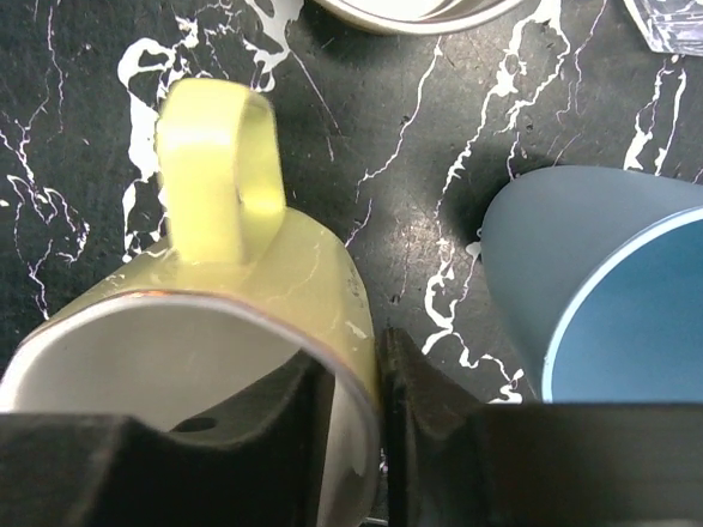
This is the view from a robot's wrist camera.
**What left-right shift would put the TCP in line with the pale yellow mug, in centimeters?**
2.1 cm left, more or less.

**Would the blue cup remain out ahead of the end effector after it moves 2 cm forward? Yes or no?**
Yes

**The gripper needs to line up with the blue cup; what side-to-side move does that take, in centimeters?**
Best guess: 10.7 cm right.

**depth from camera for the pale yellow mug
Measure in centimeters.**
Close to 10.1 cm.

